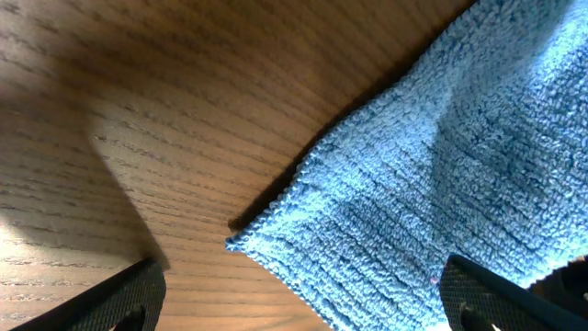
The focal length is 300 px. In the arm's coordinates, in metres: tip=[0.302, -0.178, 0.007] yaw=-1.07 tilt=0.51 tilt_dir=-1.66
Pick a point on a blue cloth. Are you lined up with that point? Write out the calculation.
Blue cloth: pixel (446, 174)
Where the gripper would land: (278, 243)
Offset right in the image ≈ 0.061 m
Offset up in the image ≈ 0.017 m
Image right, in the arm's axes = (cos(yaw), sin(yaw)) = (cos(-1.07), sin(-1.07)) = (0.480, -0.877)
Image up, in the arm's axes = (-sin(yaw), cos(yaw)) = (0.877, 0.480)
Move = offset right × image right + offset up × image up = 0.061 × (0.480, -0.877) + 0.017 × (0.877, 0.480) = (0.044, -0.045) m
Target = tip + move = (0.302, -0.178) + (0.044, -0.045) = (0.346, -0.223) m
Length of the move = √(0.044² + (-0.045)²) = 0.063 m
Lined up (within 0.02 m)? 0.063 ≥ 0.02, so no
